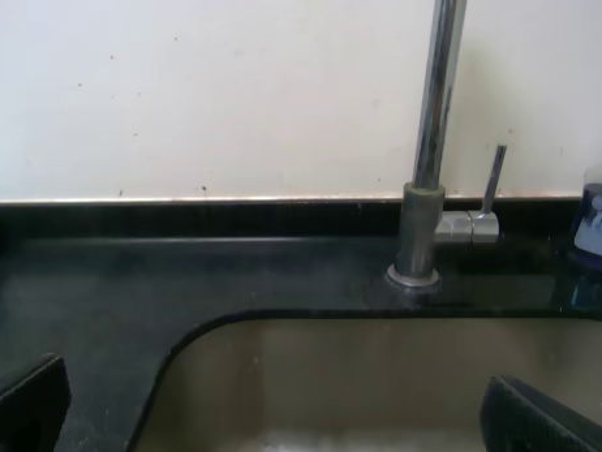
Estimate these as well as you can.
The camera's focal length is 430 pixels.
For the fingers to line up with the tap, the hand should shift 5.7 inches to the right.
